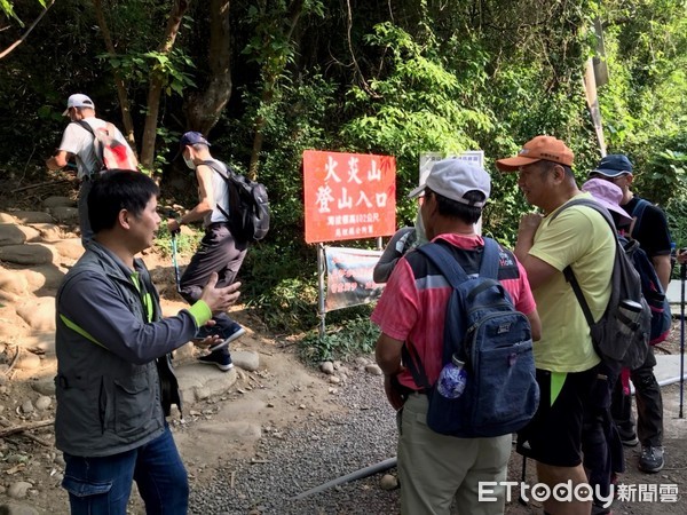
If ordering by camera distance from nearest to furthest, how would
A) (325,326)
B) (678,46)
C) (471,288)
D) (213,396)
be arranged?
(471,288) → (213,396) → (325,326) → (678,46)

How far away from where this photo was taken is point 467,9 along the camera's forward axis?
784 cm

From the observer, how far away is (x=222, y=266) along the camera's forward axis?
4207 mm

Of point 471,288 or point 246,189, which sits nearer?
point 471,288

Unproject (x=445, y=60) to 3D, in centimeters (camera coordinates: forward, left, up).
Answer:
(736, -146, 281)

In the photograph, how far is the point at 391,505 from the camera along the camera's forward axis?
116 inches

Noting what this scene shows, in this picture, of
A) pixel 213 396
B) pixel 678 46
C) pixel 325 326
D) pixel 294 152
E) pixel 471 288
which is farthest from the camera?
pixel 678 46

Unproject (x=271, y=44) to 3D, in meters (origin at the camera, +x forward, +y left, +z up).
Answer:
(6.20, 0.86, 2.56)

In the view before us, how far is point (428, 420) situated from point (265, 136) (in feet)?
18.2

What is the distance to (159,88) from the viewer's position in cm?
601

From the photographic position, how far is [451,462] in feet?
6.00

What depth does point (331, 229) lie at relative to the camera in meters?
5.04

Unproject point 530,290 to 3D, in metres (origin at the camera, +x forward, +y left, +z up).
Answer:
(2.16, -0.78, -0.14)

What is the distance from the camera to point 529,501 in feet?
9.83

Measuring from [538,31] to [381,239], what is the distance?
4.84 m

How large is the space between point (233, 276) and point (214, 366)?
79 centimetres

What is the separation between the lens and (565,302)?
232 cm

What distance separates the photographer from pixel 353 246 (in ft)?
21.0

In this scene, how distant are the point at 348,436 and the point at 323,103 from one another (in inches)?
180

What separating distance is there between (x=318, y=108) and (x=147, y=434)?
561 centimetres

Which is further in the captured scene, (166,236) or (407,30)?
(407,30)

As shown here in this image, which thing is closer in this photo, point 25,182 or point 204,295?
point 204,295

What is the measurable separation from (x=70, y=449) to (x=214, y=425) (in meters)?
2.15
